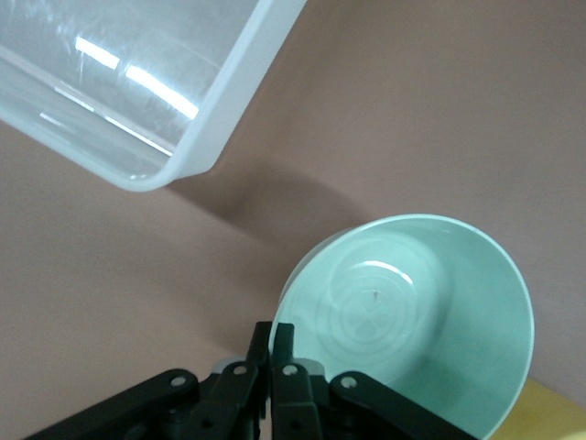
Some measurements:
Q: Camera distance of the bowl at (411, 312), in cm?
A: 19.3 centimeters
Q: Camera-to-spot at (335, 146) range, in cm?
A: 22.0 centimeters
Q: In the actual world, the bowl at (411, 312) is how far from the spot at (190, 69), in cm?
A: 18.9 centimeters
